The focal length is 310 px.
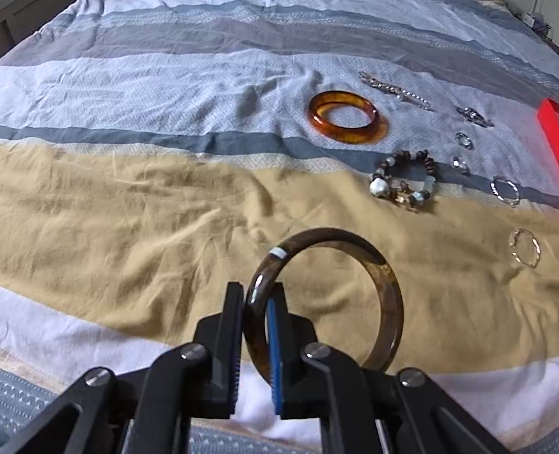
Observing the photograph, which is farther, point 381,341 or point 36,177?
point 36,177

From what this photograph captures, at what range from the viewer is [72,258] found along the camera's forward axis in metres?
0.21

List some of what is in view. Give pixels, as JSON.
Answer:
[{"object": "dark bangle", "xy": [386, 304]}]

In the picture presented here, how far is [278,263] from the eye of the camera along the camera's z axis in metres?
0.12

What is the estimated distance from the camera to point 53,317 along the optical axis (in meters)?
0.18

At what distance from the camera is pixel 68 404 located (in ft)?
0.16

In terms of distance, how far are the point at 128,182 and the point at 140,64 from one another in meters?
0.23

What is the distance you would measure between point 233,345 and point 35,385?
0.18 meters

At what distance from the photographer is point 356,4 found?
552 millimetres

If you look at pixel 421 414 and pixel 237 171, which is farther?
pixel 237 171

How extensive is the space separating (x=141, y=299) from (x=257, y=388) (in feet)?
0.32

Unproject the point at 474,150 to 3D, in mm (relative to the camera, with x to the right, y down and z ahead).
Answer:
(221, -82, 291)

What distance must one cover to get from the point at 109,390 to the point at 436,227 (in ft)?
0.79

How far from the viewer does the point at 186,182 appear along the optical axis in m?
0.25

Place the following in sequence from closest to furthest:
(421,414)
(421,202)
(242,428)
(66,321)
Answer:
(421,414) < (242,428) < (66,321) < (421,202)

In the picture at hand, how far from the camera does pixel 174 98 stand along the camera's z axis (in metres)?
0.31

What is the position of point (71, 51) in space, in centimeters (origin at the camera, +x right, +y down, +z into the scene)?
(-37.9, -32.3, 40.8)

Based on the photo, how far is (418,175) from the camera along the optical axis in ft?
0.86
